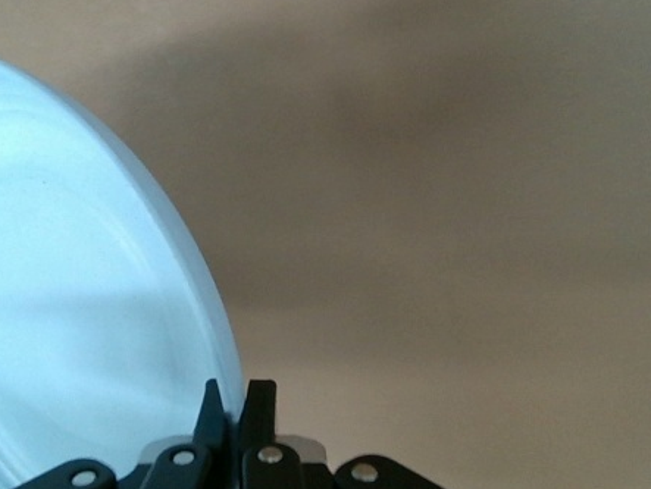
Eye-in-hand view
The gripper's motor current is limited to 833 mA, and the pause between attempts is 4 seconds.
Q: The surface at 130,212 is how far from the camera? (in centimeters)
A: 17.1
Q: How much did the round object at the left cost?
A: The photograph cannot show that.
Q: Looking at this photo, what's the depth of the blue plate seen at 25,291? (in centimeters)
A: 20.7
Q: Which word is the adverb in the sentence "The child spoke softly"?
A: Softly
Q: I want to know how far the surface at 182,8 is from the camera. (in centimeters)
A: 36.3
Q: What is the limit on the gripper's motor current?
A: 833 mA
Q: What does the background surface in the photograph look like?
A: It is a plain, brownish-beige surface with soft shadows across it.
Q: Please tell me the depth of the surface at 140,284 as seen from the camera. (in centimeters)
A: 18.4
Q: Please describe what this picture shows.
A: The picture shows part of a pale blue, round, plate-like object at the left, with the black jaws of a gripper at its edge, in front of a plain brownish background.
